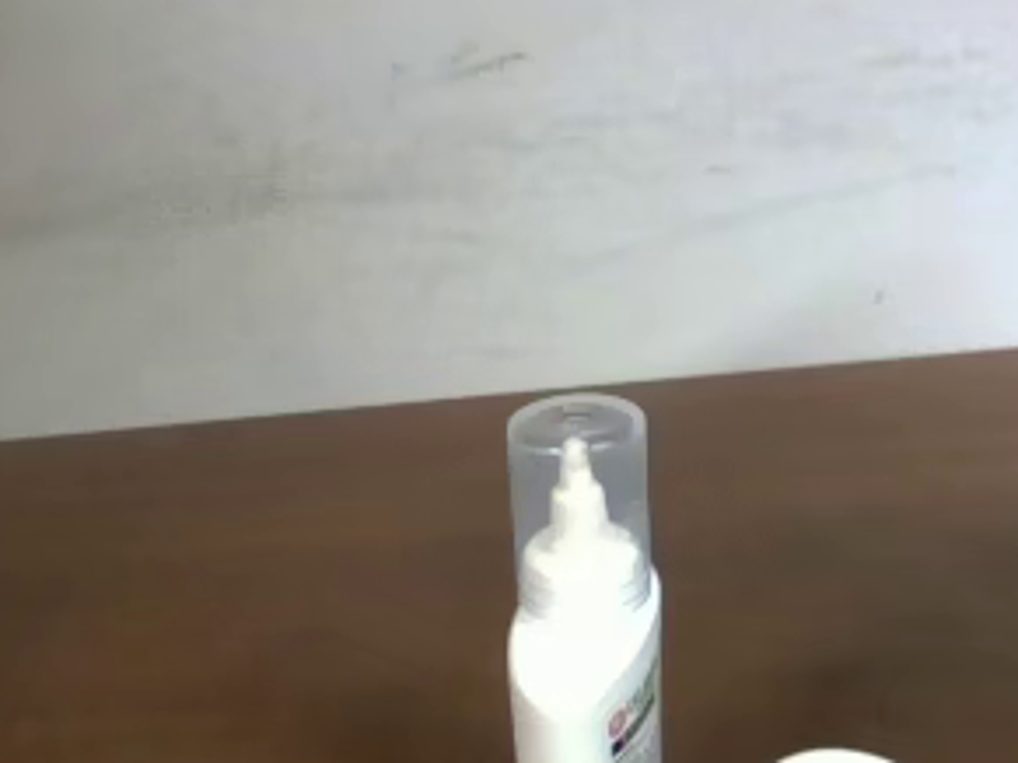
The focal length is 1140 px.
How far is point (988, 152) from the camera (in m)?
0.54
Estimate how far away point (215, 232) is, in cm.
61.9
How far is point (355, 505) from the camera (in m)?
0.55
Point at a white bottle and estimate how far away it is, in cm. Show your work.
Location: (585, 631)
Endpoints: (513, 702), (656, 700)
Size in pixels = √((656 - 513)² + (702 - 700)²) = 143 px
Physical size ≈ 3.3 cm
Distance from the camera = focal length × physical size / size in pixels = 1140 × 3.3 / 143 = 26.3 cm
